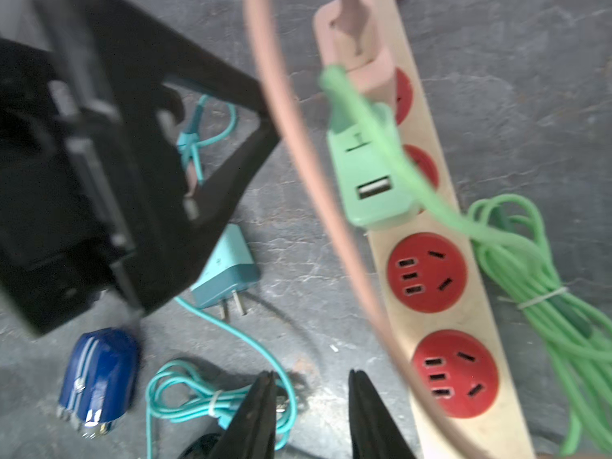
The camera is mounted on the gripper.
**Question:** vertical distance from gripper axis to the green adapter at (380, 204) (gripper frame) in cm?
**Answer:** 5.2 up

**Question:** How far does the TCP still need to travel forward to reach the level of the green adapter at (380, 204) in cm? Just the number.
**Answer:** 2.9

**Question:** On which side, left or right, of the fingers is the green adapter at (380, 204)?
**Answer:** right

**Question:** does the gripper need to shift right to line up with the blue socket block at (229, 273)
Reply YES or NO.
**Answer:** NO

